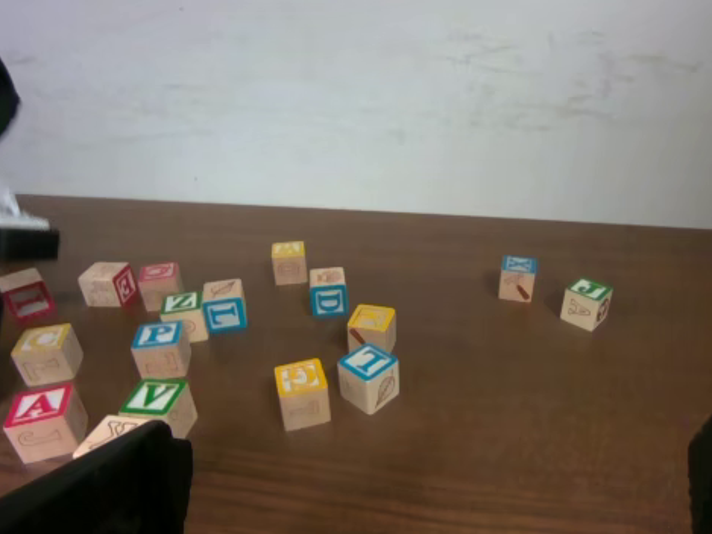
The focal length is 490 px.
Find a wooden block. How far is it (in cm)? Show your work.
Pixel: (46, 425)
Edges: (38, 391), (53, 457)
Span in the image = sqrt((53 - 38)^2 + (457 - 391)^2) = 68 px
Actual span ≈ 4.2 cm
Distance = focal length * actual span / span in the image = 490 * 4.2 / 68 = 30.3 cm
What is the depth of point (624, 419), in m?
0.337
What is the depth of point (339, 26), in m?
0.539
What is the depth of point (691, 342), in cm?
41.3
